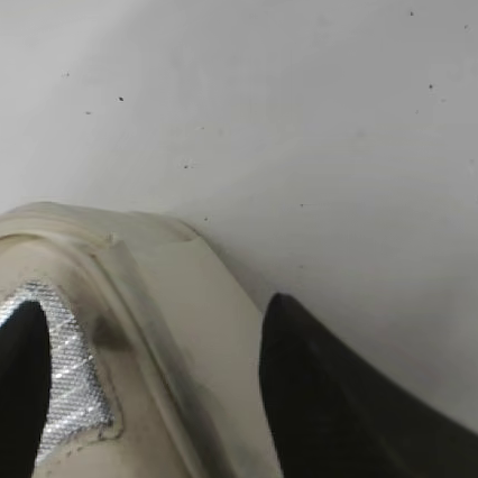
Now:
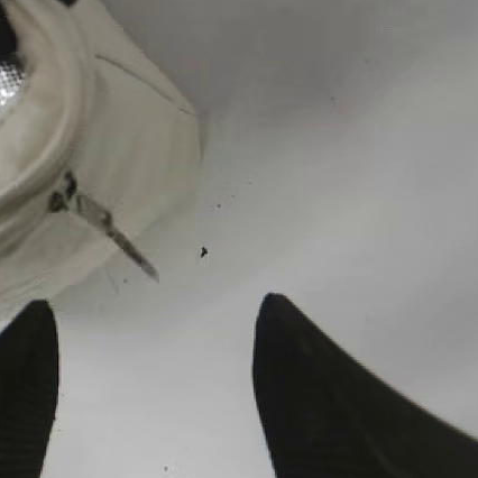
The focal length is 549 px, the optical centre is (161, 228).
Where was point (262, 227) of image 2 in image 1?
out of view
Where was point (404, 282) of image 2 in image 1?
out of view
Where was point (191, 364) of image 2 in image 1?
out of view
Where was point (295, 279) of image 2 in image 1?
out of view
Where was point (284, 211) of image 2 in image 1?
out of view
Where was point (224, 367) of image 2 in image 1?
out of view
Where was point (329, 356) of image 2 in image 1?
on the gripper
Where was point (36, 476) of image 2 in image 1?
on the gripper
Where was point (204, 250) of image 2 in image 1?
out of view
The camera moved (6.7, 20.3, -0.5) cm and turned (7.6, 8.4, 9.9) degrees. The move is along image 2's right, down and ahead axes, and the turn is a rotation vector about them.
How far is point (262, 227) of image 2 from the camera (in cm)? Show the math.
Match in image 1: out of view, so can't triangulate
Depth by eye: about 22.8 cm
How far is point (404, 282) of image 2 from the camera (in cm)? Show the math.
Match in image 1: out of view, so can't triangulate
Depth by eye: about 21.7 cm
